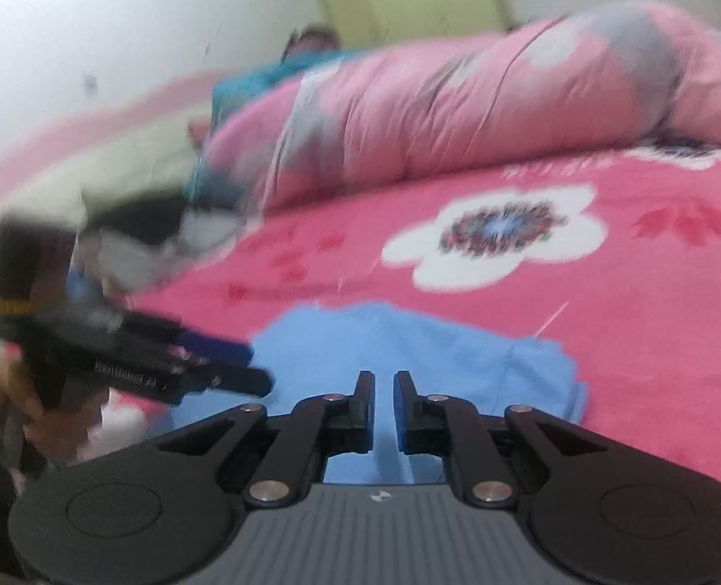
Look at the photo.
(1) i need the depth for the blue garment at (425,343)
I need it in centimetres. Roughly is fine. Number only.
Solution: 23
(2) Is the point at (119,121) less than 80 cm from the camera?
Solution: no
(3) What is the direct line distance between the point at (247,127) and the blue garment at (425,343), in centimetres? Roughly is fine. Number only.
Solution: 69
(4) Please determine how far apart the point at (155,11) and the point at (289,325) are. I need it in centimetres. Roughly is fine. Number only.
Solution: 179
(5) If I'm looking through this camera, how far away is the point at (155,11), in centimetres? Roughly is fine. Number only.
Solution: 118
(6) I'm trying to figure out if the point at (289,325) or the point at (177,88) is closer to the camera. Which?
Solution: point at (289,325)
(7) How far do you reckon the point at (119,121) is from the point at (177,88), in centimetres? Roughly is fine. Number only.
Solution: 31
(8) Work out how far the point at (247,127) is from the camera's viewpoint. I need it in centimetres. Roughly is fine. Number only.
Solution: 73
